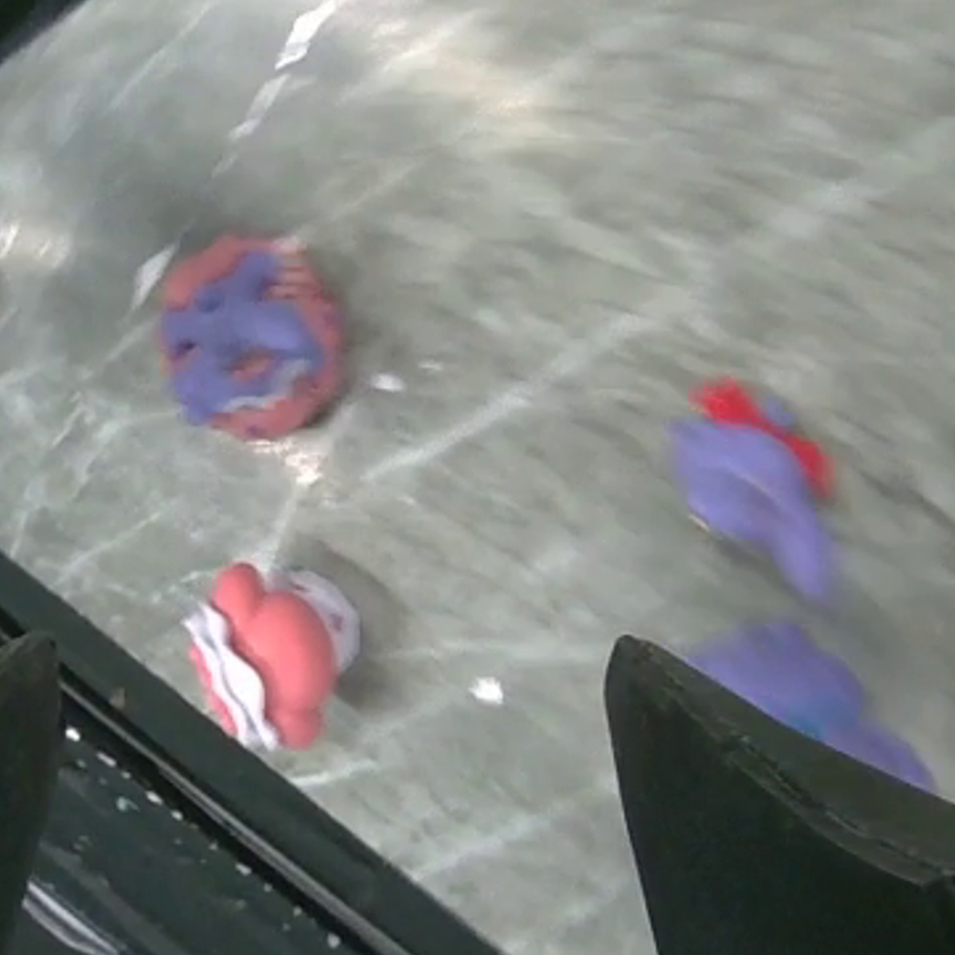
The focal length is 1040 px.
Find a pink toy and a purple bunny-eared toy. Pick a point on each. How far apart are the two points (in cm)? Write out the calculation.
Pink toy: pixel (276, 638), depth ≈ 30.5 cm
Purple bunny-eared toy: pixel (768, 665), depth ≈ 28.8 cm
Offset across the image ≈ 13.8 cm
Depth offset = 30.5 - 28.8 = 1.7 cm
Straight-line distance = √(offset across the image² + depth offset²) = √(13.8² + 1.7²) = 13.9 cm
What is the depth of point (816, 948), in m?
0.078
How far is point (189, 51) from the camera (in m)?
0.332
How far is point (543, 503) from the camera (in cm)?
33.2
